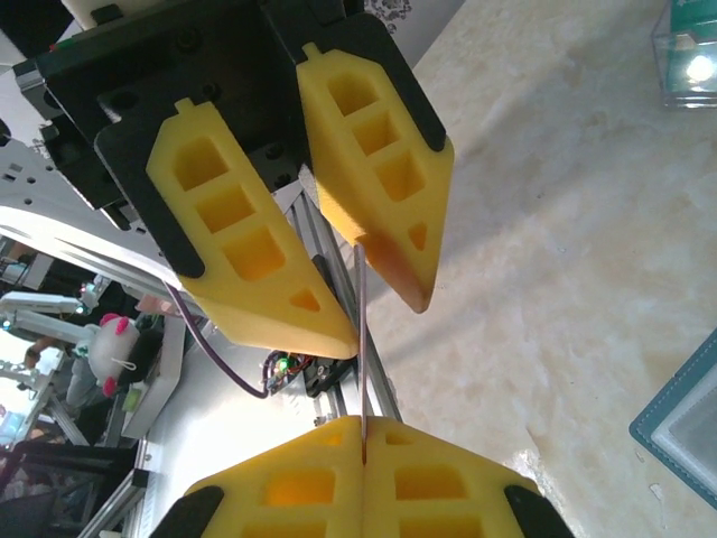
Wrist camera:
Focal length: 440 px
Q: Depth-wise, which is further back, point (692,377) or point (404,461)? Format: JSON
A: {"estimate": "point (692,377)"}
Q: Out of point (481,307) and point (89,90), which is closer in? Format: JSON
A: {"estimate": "point (89,90)"}
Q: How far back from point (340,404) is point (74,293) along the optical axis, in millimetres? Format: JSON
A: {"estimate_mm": 790}
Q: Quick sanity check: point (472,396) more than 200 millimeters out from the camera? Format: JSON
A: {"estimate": true}
